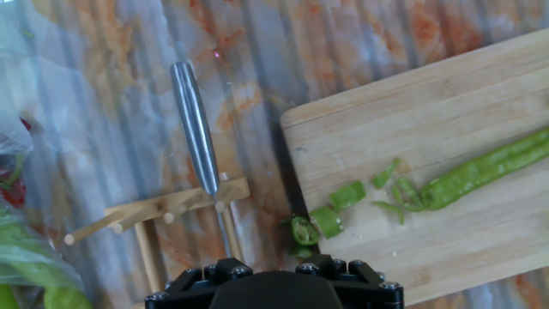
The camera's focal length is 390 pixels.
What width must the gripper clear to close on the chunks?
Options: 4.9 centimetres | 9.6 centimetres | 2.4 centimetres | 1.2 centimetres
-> 2.4 centimetres
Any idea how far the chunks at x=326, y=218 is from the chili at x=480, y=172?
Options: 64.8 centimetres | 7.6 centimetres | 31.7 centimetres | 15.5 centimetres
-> 15.5 centimetres
